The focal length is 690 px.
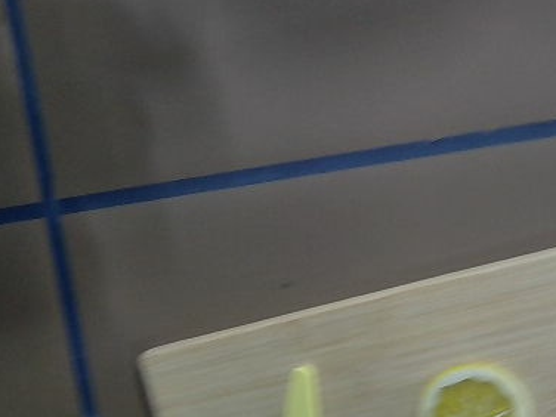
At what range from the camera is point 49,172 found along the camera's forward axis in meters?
0.430

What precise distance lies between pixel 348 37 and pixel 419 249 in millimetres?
128

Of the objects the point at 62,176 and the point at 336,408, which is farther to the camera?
the point at 62,176

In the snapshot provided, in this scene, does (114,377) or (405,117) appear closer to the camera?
(405,117)

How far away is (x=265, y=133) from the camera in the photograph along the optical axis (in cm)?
40.5

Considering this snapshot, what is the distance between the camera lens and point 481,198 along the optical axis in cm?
38.3

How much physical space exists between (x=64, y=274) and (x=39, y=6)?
16.2 centimetres

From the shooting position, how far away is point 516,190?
0.379 m

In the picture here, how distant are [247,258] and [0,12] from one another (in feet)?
0.697

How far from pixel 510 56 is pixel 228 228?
0.619ft

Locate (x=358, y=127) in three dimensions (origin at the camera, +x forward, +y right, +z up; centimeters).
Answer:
(39.5, 4.6, 4.6)

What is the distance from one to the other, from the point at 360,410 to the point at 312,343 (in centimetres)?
4.6

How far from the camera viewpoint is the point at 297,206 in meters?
0.402

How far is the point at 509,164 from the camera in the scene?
379mm

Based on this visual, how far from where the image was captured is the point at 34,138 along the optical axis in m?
0.431

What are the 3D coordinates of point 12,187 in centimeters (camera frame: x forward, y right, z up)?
(43.5, -16.2, 1.3)

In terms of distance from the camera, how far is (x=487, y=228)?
38.2 centimetres

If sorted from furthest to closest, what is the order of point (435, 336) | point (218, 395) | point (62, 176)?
point (62, 176) → point (218, 395) → point (435, 336)

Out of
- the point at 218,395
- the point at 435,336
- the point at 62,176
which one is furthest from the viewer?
the point at 62,176

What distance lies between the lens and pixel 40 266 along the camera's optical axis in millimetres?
432

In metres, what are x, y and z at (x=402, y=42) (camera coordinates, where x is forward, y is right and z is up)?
(0.389, 0.071, 0.094)

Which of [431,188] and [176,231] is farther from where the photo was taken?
[176,231]

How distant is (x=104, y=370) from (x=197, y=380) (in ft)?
0.206
